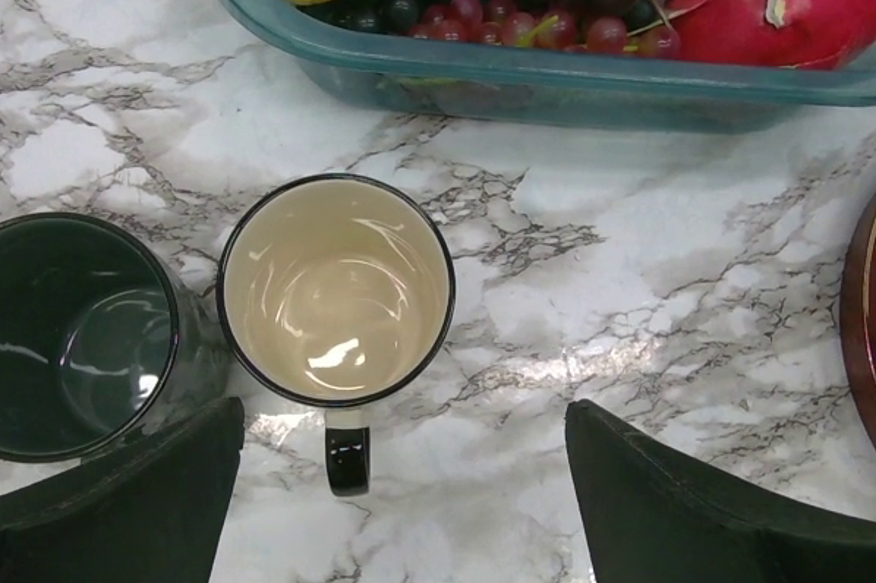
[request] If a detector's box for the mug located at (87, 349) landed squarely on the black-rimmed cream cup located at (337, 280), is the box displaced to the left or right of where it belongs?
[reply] right
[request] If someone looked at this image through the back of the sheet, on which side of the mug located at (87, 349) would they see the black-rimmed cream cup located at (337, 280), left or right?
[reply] left
